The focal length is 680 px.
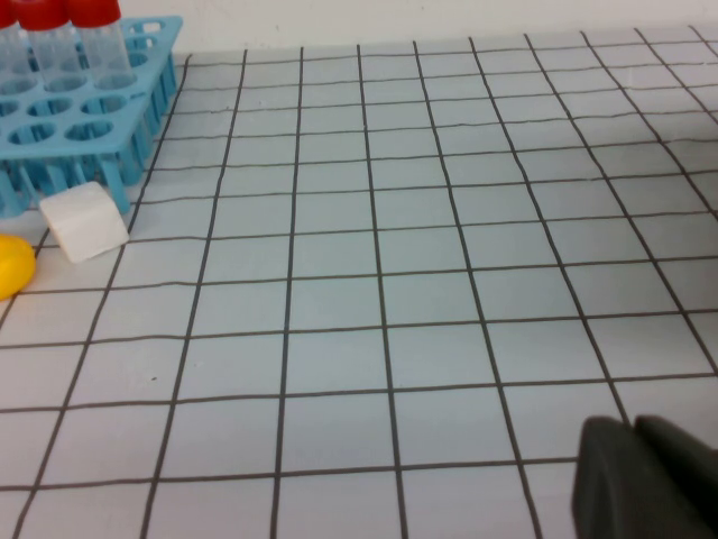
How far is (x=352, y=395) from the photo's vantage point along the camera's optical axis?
29.7 centimetres

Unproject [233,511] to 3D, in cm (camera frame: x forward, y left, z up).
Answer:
(25.8, 4.4, -8.8)

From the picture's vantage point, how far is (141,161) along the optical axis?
419mm

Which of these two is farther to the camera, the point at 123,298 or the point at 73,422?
the point at 123,298

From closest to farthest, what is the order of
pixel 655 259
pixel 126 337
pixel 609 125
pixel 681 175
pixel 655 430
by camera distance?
1. pixel 655 430
2. pixel 126 337
3. pixel 655 259
4. pixel 681 175
5. pixel 609 125

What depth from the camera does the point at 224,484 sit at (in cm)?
26.6

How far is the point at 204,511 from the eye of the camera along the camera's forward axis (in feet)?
0.85

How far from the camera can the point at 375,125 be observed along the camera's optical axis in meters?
0.47

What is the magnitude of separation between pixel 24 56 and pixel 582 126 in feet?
1.16

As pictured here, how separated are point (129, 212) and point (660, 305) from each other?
28.9 cm

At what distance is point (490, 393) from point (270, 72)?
13.09 inches

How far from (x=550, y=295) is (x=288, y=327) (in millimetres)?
132

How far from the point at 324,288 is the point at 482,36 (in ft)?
1.07

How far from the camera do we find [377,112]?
1.578 ft

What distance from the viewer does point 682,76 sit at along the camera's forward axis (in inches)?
20.14

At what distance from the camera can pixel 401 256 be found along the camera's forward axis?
366mm

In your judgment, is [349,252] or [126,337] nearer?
[126,337]

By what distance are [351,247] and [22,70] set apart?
21.9 cm

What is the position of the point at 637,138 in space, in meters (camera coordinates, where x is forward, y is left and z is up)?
(0.450, -0.189, 0.092)

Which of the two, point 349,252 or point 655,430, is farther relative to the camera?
point 349,252

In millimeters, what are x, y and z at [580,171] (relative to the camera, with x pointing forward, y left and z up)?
(423, -142, 66)

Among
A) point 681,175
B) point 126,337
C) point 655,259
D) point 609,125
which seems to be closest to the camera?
point 126,337

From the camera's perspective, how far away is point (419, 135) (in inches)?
18.01
